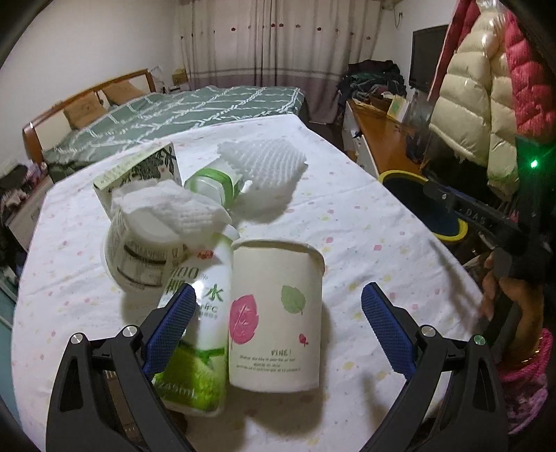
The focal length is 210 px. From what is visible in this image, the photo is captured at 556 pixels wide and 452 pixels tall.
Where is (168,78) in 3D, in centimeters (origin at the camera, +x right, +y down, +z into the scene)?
(-166.5, -232.7, 237.8)

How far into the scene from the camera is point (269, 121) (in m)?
0.441

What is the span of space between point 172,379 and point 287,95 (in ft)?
6.322

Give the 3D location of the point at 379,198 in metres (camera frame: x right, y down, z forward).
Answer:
(0.150, -0.045, 0.282)

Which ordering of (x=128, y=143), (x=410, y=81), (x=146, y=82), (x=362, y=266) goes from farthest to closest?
(x=146, y=82) → (x=410, y=81) → (x=128, y=143) → (x=362, y=266)

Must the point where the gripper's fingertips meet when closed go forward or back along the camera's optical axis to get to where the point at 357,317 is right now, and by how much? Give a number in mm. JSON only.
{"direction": "forward", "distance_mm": 31}

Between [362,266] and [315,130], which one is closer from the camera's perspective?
[362,266]

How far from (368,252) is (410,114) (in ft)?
5.635

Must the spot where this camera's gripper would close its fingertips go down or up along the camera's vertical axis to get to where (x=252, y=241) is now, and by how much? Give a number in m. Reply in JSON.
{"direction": "up", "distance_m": 0.028}

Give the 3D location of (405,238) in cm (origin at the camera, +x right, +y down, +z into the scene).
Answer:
(15.8, 1.1, 22.7)

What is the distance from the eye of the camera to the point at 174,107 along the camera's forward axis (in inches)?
55.99

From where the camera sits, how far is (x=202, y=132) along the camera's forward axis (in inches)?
15.68

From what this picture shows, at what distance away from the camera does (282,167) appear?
273 millimetres

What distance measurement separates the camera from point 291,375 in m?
0.089

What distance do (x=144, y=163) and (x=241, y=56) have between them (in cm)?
307.0

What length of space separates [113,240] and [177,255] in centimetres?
5.5

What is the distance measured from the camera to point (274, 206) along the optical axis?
259 mm

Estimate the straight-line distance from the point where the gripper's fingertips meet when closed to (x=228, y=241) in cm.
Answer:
6.4

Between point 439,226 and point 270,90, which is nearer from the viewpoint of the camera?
point 439,226

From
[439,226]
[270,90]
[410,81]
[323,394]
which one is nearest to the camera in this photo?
[323,394]

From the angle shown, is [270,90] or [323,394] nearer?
[323,394]

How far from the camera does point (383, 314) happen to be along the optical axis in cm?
8.5

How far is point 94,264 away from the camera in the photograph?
18.4cm

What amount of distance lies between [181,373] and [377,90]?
2.283 metres

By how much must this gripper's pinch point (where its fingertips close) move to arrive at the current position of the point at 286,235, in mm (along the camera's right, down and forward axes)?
(11, -28, 96)

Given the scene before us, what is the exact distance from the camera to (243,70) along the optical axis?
236.4 centimetres

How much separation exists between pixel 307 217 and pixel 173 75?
143.99 inches
